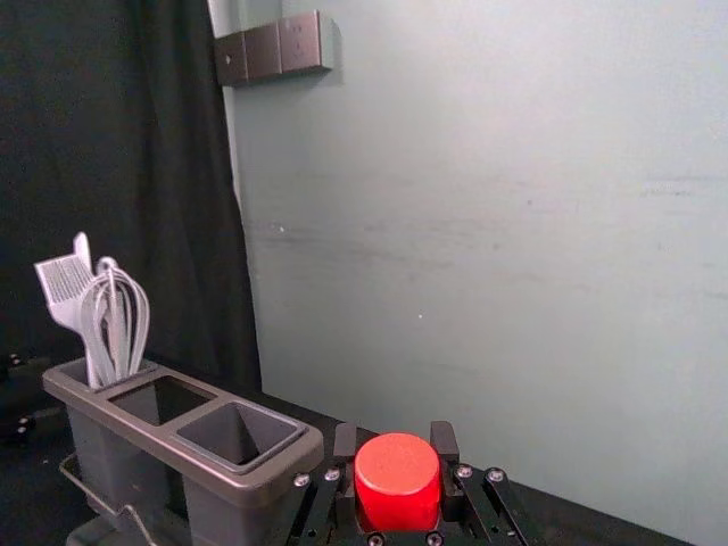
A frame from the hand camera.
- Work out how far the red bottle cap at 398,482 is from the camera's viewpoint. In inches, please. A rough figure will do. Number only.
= 5
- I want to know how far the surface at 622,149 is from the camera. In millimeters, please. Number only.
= 570
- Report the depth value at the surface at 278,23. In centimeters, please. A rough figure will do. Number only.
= 76
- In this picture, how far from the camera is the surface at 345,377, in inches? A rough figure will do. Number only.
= 37
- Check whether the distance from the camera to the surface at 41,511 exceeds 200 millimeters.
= Yes
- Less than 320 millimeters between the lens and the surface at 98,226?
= No
